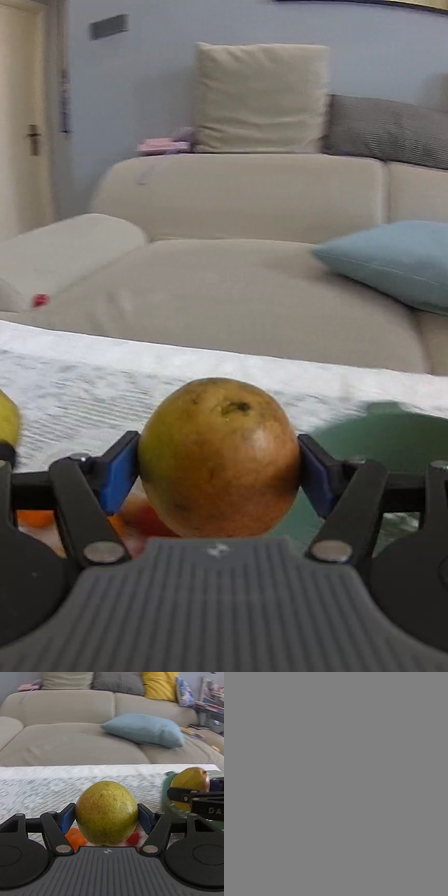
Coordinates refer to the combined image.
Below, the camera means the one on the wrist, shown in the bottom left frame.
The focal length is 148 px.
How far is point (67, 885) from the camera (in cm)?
3.7
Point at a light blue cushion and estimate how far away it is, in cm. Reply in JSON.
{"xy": [144, 730], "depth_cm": 72.2}
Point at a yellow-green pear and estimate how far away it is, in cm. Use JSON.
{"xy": [106, 812], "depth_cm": 11.7}
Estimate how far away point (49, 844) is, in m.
0.060
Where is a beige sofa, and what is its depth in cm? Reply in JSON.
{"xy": [67, 737], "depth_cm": 70.9}
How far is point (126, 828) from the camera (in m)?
0.119
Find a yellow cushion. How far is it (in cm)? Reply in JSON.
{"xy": [159, 682], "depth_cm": 116.9}
